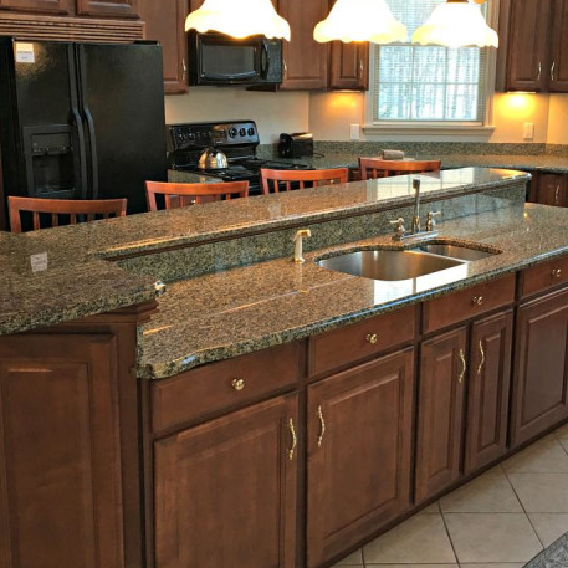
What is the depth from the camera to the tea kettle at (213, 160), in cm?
529.7
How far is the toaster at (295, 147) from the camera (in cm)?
626.6
